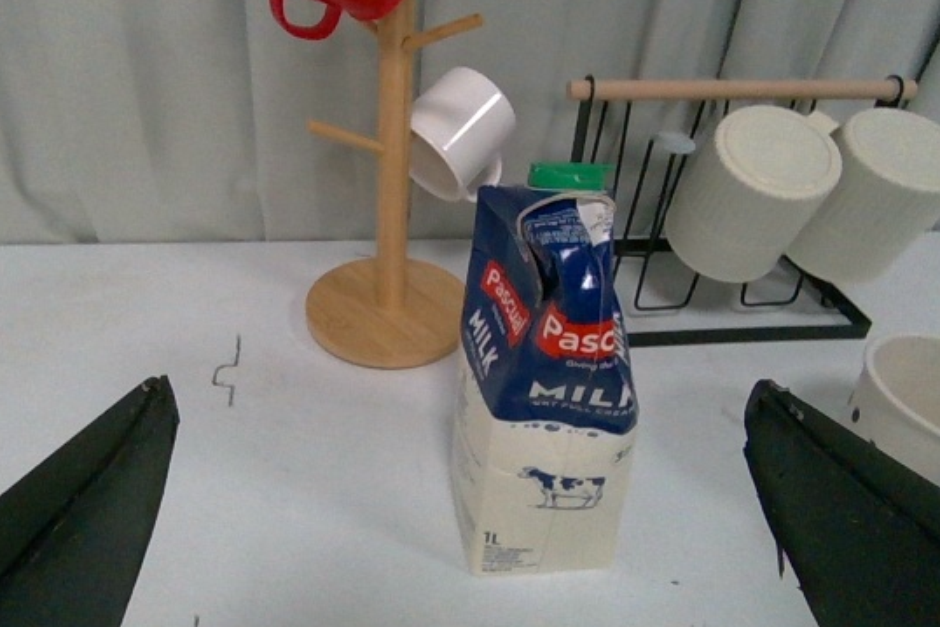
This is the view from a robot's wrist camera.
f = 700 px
[request] Quick check: width of the milk at (547, 386) (cm)? Round it. Return JSON.
[reply] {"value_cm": 8}
[request] Estimate how far from the lens the wooden mug tree at (390, 175) is. Use cm. Round it. Return JSON.
[reply] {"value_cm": 45}
